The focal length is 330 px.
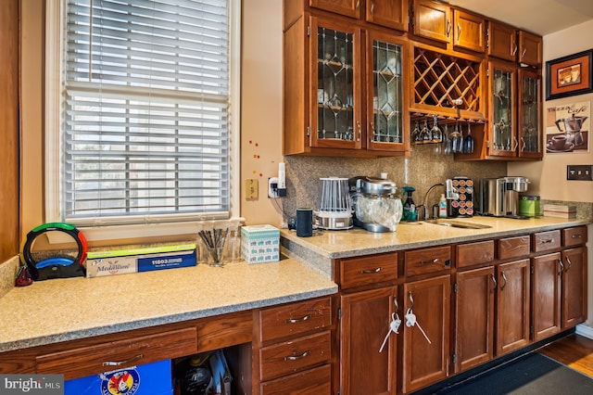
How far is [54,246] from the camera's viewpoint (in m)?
1.62

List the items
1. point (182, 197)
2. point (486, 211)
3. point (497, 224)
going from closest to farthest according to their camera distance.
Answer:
point (182, 197), point (497, 224), point (486, 211)

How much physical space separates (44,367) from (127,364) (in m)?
0.24

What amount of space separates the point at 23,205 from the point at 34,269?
0.32 meters

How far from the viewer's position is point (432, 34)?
2297 millimetres

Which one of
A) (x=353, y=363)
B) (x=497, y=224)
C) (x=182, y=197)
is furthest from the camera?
(x=497, y=224)

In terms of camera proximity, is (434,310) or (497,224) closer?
(434,310)

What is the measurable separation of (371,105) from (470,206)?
1.42m

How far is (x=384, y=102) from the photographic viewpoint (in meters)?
2.13

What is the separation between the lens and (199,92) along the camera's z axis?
75.0 inches

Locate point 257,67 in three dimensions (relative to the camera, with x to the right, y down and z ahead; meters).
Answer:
(-0.25, -0.81, 2.03)

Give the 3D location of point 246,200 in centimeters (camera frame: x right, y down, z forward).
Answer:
(-31, 2, 204)

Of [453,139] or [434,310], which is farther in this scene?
[453,139]

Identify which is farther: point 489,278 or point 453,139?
point 453,139

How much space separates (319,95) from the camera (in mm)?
1933

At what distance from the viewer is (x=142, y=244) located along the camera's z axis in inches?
70.1

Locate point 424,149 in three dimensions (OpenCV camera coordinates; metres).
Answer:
(1.08, -0.40, 2.74)

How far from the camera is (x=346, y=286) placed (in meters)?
1.57

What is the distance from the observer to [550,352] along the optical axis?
8.14ft

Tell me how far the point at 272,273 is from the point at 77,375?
0.84 m

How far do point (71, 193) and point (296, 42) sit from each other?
1490 millimetres

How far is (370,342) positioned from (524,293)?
1373 millimetres

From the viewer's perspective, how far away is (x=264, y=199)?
6.84ft
